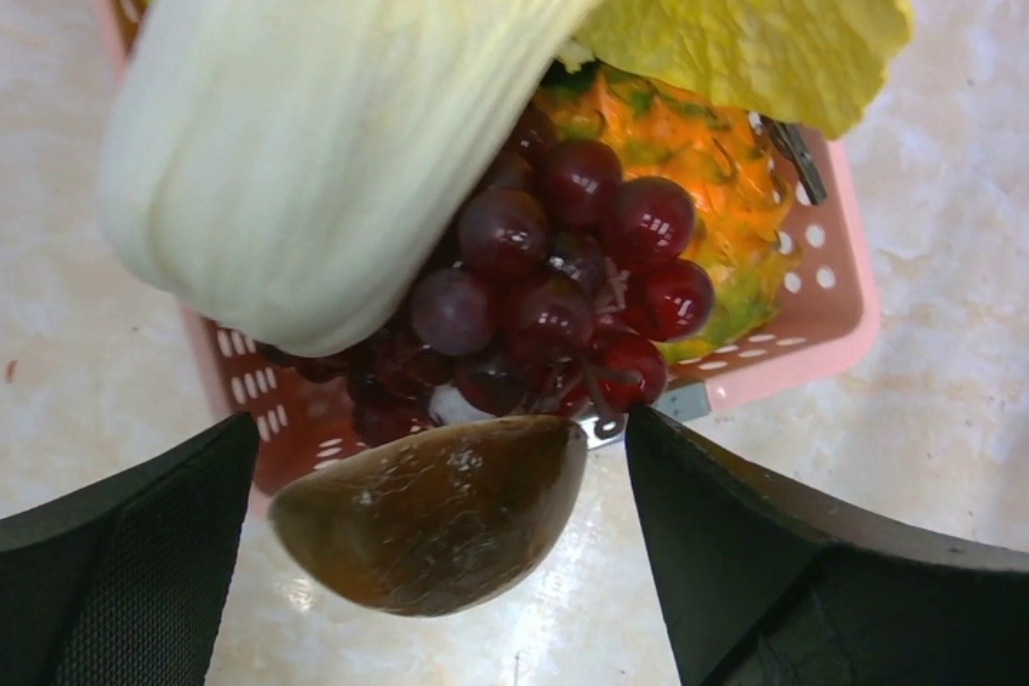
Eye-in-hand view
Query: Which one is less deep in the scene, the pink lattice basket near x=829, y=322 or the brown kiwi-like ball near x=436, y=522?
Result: brown kiwi-like ball
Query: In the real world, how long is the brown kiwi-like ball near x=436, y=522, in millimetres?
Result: 66
